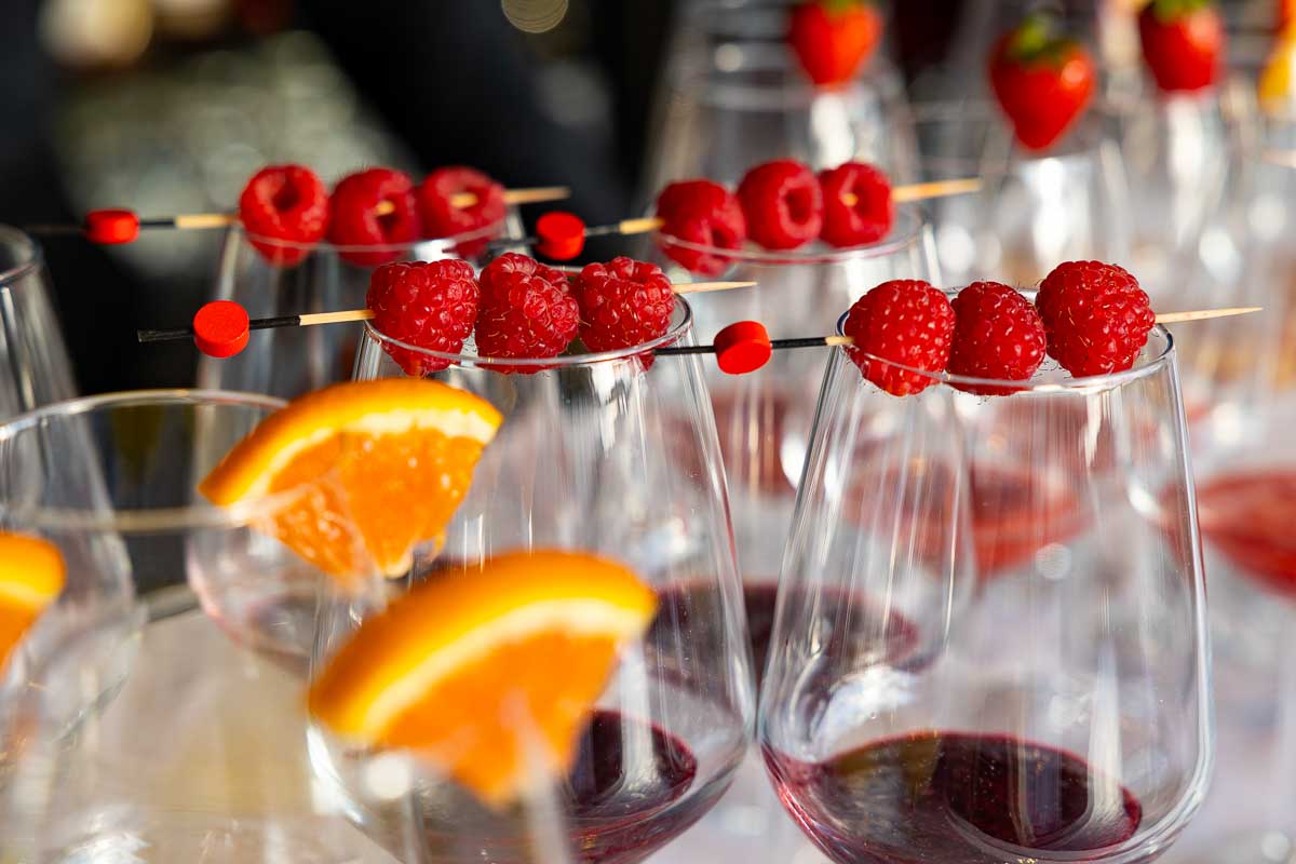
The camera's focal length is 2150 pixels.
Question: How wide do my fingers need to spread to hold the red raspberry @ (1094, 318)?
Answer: 2.0 cm.

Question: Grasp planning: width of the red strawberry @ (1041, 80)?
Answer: 3.0 cm.

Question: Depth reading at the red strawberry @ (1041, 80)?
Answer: 61.2 cm.

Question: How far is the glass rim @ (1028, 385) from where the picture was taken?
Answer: 35.1 cm.

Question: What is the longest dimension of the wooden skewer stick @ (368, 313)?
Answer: 11.4 cm.

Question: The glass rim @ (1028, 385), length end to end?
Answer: 5.5 cm.

